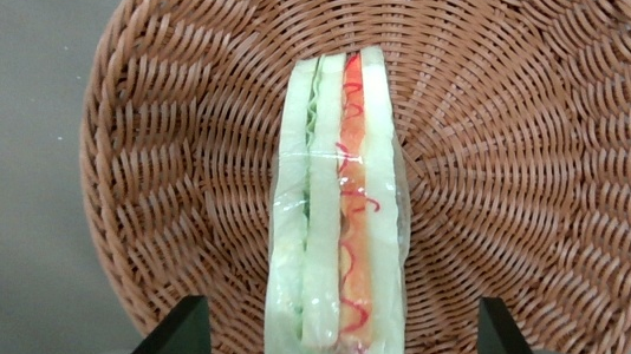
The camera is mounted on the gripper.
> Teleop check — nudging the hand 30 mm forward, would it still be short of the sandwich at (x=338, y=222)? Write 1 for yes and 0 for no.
0
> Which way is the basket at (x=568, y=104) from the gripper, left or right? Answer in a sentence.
To bring the tool in line with the basket at (x=568, y=104), nudge it right.
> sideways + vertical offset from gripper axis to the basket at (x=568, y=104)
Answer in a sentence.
To center the basket at (x=568, y=104) on the tool axis, the gripper moves 11.6 cm right and 6.6 cm up.
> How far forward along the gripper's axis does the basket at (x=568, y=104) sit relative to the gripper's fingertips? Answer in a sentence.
To be level with the basket at (x=568, y=104), the gripper must still advance 9.9 cm.
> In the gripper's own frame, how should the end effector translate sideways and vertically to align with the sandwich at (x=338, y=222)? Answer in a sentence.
The in-plane displacement from the gripper axis to the sandwich at (x=338, y=222) amounts to 0.4 cm left and 2.5 cm up.
